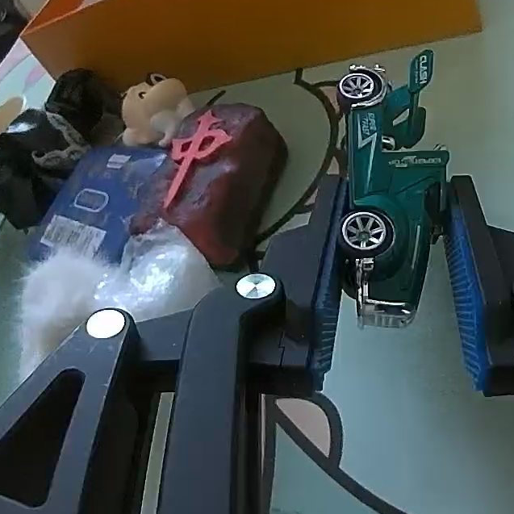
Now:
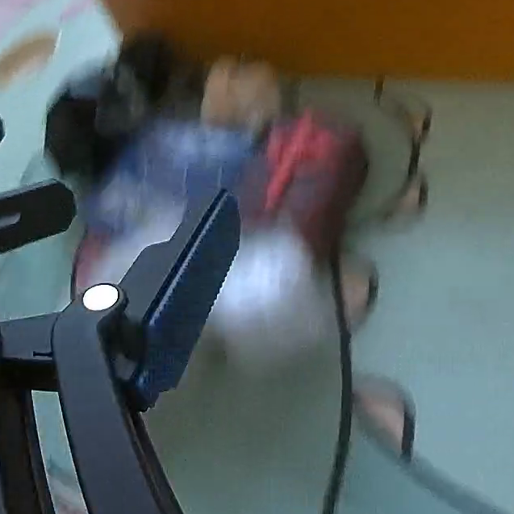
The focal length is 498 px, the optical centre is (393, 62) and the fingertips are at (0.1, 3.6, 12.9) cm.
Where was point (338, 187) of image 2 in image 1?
[240, 175]
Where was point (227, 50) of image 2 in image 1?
[154, 70]
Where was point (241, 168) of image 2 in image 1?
[151, 177]
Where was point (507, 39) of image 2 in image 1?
out of view
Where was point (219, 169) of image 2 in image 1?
[134, 182]
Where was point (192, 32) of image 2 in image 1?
[112, 59]
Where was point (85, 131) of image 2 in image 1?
[28, 180]
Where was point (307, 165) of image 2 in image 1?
[205, 155]
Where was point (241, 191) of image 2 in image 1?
[147, 201]
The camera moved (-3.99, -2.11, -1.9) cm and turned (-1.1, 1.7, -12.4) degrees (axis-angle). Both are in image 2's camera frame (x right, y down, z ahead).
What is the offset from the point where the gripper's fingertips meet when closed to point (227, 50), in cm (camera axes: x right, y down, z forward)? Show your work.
Same point in image 1: (154, 70)
Lens distortion: too large to triangulate
Estimated depth ≈ 23.0 cm
Right of the camera ≈ -8.0 cm
Down from the camera ≈ -0.6 cm
Offset = (right, down, depth) - fingertips = (-8.0, -0.6, 23.0) - (0.1, 3.6, 12.9) = (-8.1, -4.2, 10.1) cm
Is that point where the fingertips would close? no
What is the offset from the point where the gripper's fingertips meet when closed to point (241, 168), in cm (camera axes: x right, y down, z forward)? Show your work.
Same point in image 1: (151, 177)
Lens distortion: too large to triangulate
Estimated depth ≈ 17.3 cm
Right of the camera ≈ -5.6 cm
Down from the camera ≈ 3.9 cm
Offset = (right, down, depth) - fingertips = (-5.6, 3.9, 17.3) - (0.1, 3.6, 12.9) = (-5.7, 0.3, 4.4) cm
Is that point where the fingertips would close? no
